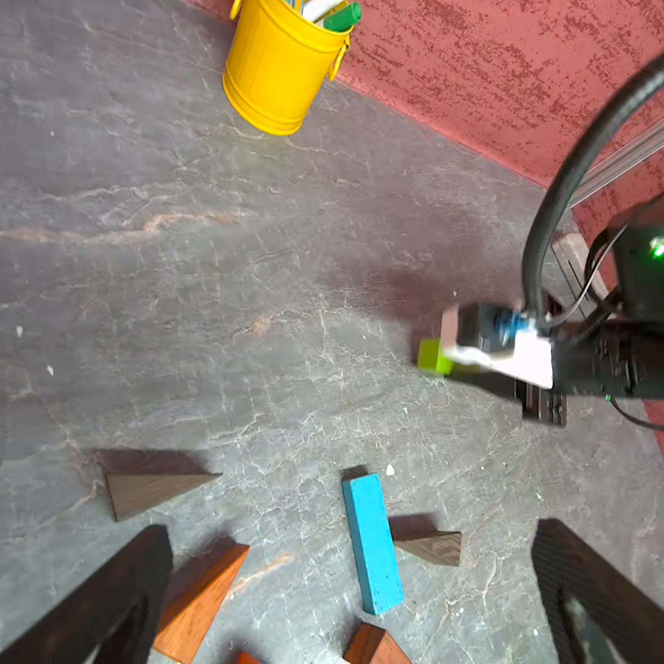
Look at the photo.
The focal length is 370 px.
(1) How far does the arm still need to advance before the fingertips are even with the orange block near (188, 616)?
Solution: approximately 5.3cm
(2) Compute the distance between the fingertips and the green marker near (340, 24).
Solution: approximately 40.3cm
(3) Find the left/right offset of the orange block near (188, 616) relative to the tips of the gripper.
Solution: left by 9.0cm
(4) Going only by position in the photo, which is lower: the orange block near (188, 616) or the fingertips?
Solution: the orange block near (188, 616)
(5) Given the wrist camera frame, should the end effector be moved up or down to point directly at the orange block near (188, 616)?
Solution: down
